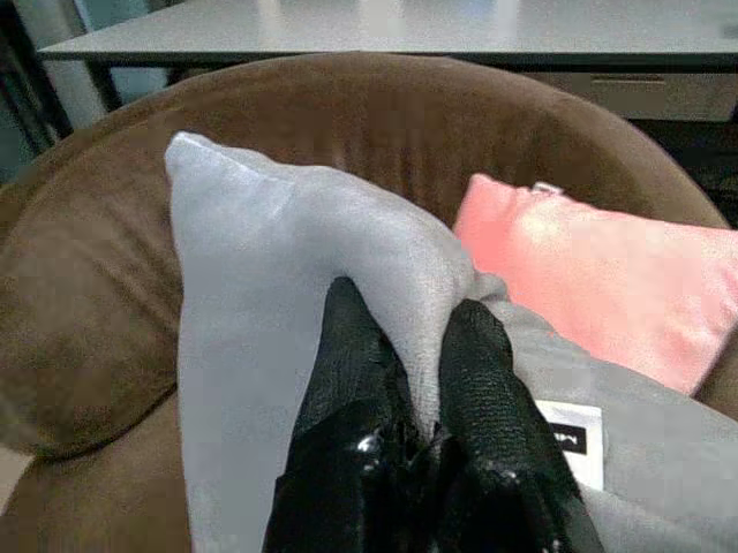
Operator: Guess how far point (40, 230) is from the lens. [m] Just the number.
Robot: 0.526
Operator: Guess how far point (679, 177) is from the lens. [m] Just the number.
Robot: 0.483
Operator: Guess how far point (385, 310) is from the lens. [m] Just the number.
Robot: 0.070
Operator: Guess how far point (625, 220) is from the lens. [m] Just the number.
Robot: 0.399
Operator: Guess how far point (187, 163) is from the lens. [m] Just the number.
Robot: 0.148
Operator: Guess how far point (659, 476) is from the lens. [m] Just the number.
Robot: 0.099
Operator: How far apart, point to point, are point (679, 177) and point (40, 230)? [m] Just the number.
Robot: 0.691
